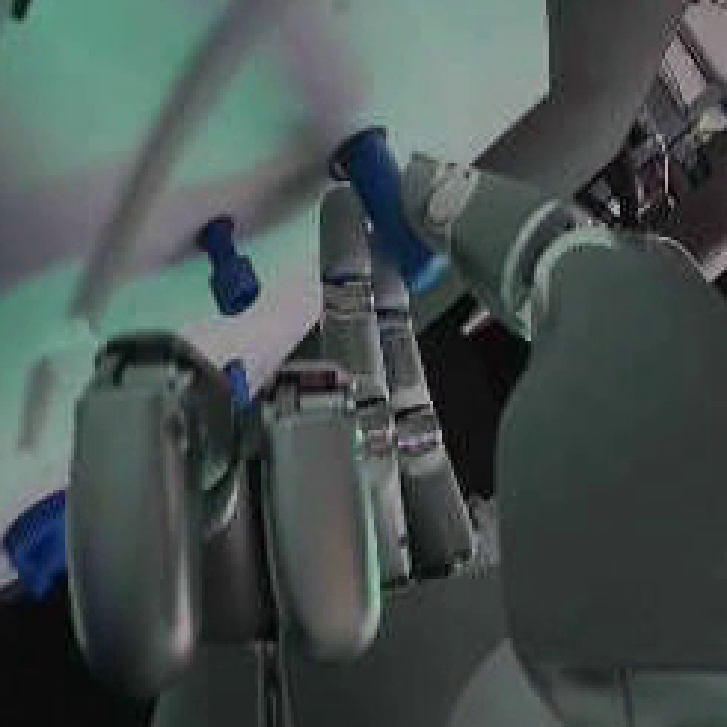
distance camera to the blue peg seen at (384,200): 11.8 centimeters.
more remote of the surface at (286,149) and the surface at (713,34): The surface at (713,34).
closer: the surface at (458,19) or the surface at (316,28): The surface at (316,28).
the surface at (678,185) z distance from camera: 102.4 centimeters.
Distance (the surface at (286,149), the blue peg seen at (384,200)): 3.2 centimeters.
